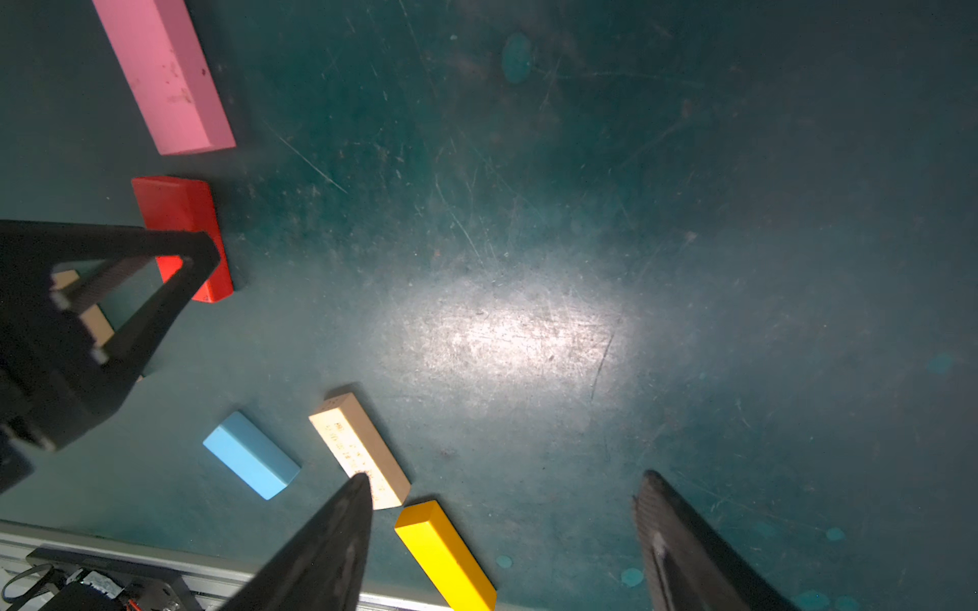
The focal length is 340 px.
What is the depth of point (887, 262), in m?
0.14
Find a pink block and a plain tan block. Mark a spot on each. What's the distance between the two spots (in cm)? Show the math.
Pink block: pixel (151, 32), depth ≈ 13.7 cm
Plain tan block: pixel (348, 431), depth ≈ 20.5 cm
Gap across the image ≈ 18.0 cm
Depth gap = 20.5 − 13.7 = 6.8 cm
Total distance = √(gap across the image² + depth gap²) = √(18.0² + 6.8²) = 19.2 cm
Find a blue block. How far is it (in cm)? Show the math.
Pixel: (246, 450)
Edge pixels: (219, 426), (285, 487)
Size in pixels = √((285 − 219)² + (487 − 426)²) = 90 px
Real size ≈ 5.8 cm
Depth = focal length × real size ÷ size in pixels = 340 × 5.8 ÷ 90 = 21.9 cm
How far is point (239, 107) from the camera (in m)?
0.16
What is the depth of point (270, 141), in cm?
16.3
